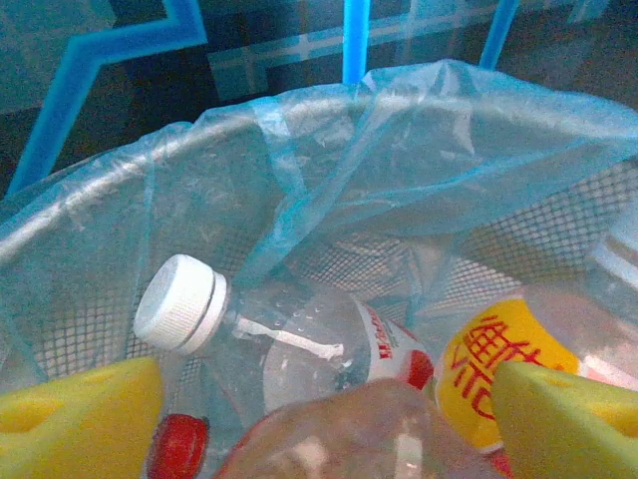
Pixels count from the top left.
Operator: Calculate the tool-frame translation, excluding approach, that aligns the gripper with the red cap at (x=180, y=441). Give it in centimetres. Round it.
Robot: Aligning the claw with the red cap at (x=180, y=441) in the tool frame takes 6 centimetres to the left and 9 centimetres down.
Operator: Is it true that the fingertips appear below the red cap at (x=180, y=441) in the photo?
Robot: No.
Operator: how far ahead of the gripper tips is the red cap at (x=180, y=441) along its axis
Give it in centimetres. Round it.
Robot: 4 centimetres more.
